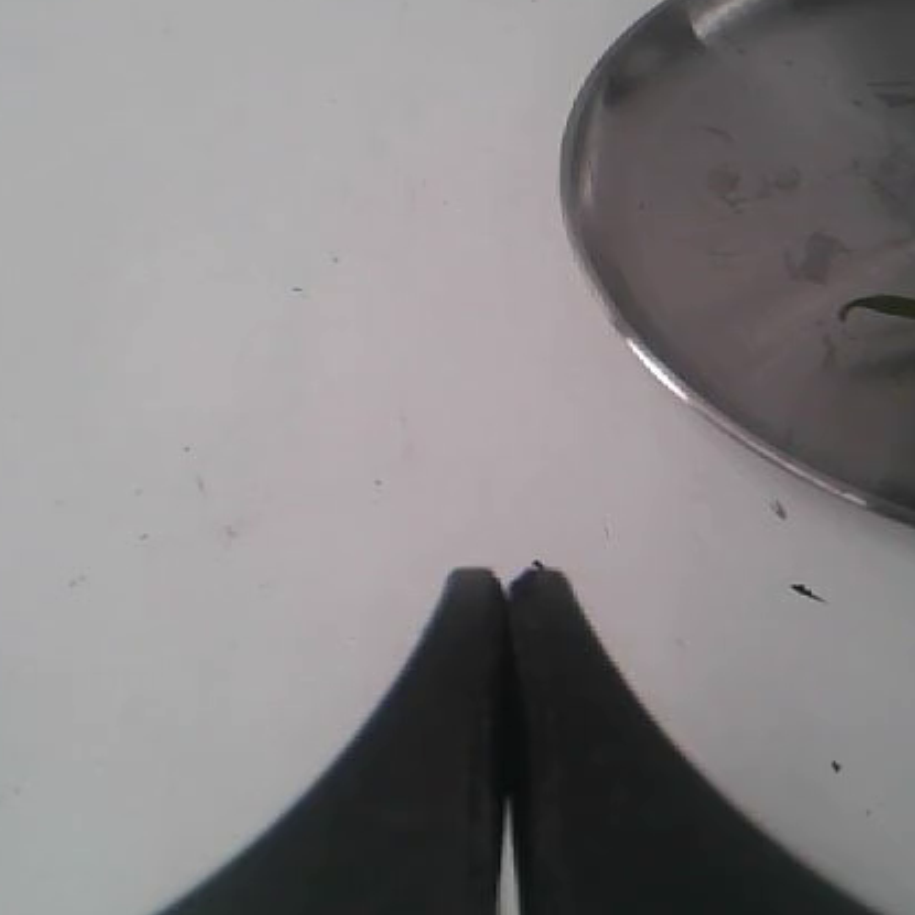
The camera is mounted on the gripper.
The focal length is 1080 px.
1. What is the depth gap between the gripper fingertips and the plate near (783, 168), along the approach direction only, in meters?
~0.228 m.
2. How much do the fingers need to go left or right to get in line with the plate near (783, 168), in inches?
3.4 in right.
